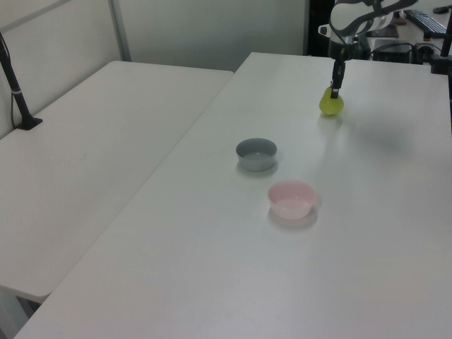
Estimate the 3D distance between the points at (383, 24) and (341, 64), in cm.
17.8
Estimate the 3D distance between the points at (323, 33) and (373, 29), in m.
0.188
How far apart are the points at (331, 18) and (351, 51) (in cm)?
17.9
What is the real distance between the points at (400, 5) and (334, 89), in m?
0.390
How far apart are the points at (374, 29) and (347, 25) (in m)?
0.104
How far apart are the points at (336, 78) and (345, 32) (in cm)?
19.4
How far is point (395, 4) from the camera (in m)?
1.003
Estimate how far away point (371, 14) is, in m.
1.057
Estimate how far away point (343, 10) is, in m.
1.106
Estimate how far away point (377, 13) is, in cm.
104.3
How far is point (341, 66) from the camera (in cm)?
131.2
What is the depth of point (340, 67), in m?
1.313
